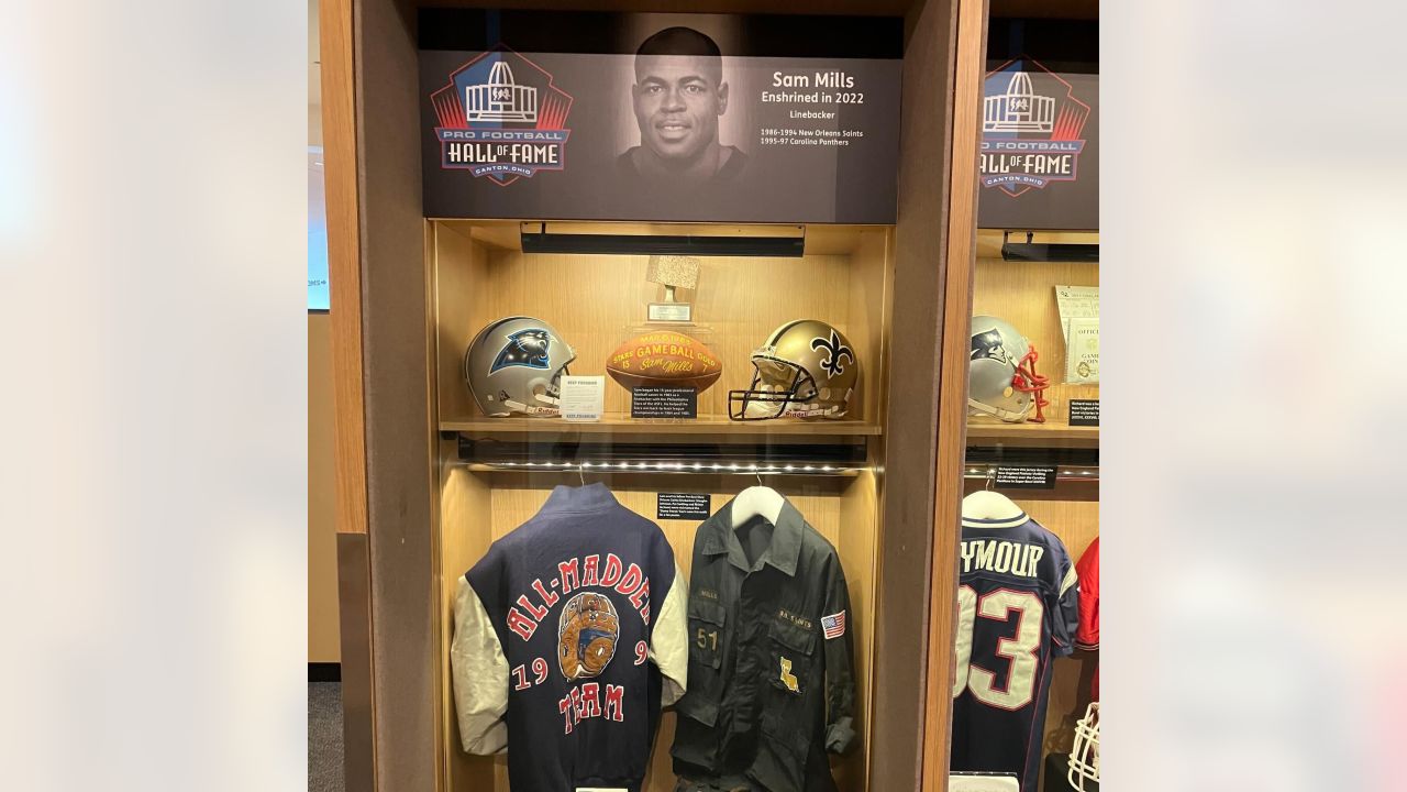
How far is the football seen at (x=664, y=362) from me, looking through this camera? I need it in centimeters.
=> 220.9
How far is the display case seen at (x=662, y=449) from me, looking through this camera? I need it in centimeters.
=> 224.8
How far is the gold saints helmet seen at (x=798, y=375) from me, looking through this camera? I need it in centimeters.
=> 220.3
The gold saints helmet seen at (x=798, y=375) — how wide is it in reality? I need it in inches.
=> 9.0
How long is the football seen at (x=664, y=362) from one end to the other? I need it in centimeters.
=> 26.6
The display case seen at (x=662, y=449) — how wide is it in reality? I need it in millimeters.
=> 1035
